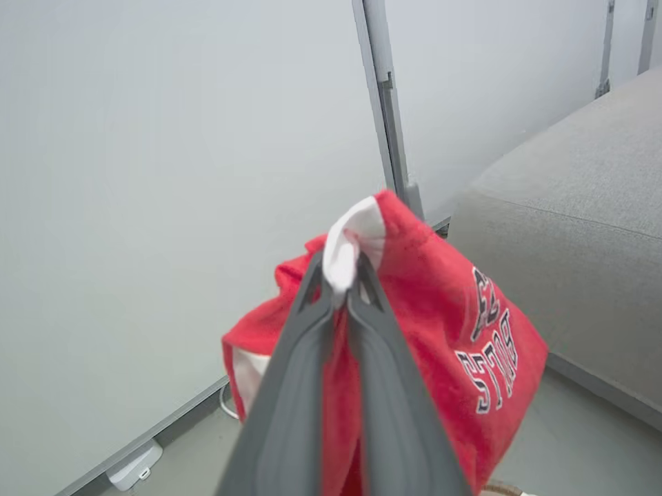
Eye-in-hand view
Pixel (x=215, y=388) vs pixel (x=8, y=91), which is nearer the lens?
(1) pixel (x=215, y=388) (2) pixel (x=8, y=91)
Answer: 2
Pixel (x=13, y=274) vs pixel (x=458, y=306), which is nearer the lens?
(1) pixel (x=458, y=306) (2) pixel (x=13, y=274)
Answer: 1
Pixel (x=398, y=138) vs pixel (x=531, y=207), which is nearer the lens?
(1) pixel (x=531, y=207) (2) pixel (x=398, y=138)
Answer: 1
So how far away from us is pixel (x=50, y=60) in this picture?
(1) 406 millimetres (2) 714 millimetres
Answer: 1
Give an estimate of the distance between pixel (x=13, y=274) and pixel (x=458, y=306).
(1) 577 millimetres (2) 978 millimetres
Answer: 1
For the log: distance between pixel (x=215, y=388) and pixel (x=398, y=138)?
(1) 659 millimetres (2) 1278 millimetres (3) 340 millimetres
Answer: 1
